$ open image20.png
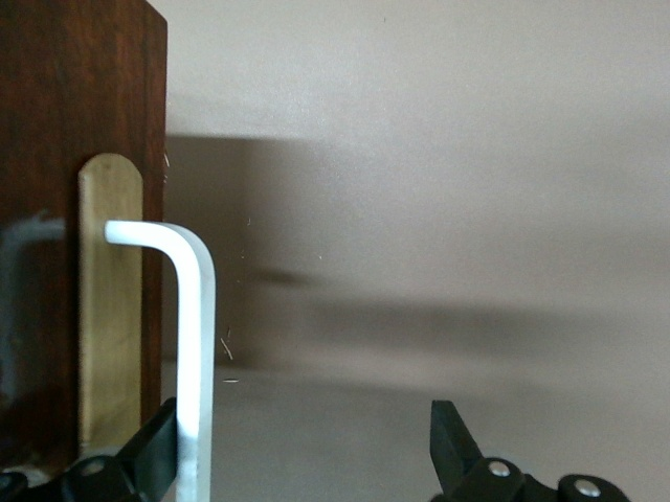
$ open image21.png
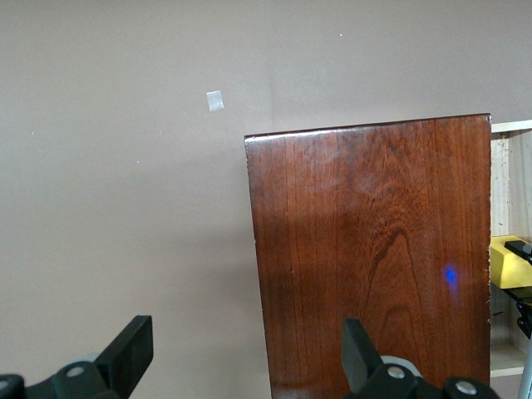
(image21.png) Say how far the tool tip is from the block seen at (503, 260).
approximately 36.2cm
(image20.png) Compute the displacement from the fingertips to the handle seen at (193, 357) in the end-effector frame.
3.5cm left / 3.3cm up / 3.3cm back
